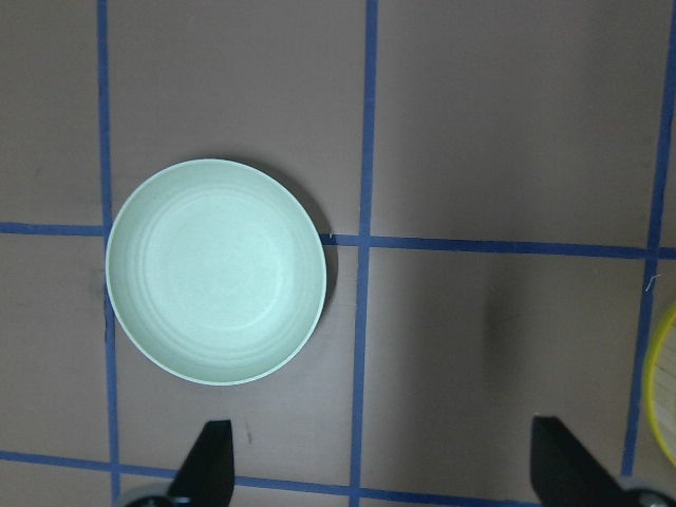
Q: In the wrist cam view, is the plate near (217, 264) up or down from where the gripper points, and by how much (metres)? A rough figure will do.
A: Up by 0.02 m.
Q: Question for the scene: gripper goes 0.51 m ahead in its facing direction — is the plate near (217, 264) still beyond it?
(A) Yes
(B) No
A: (B)
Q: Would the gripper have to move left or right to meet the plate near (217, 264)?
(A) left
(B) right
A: (A)
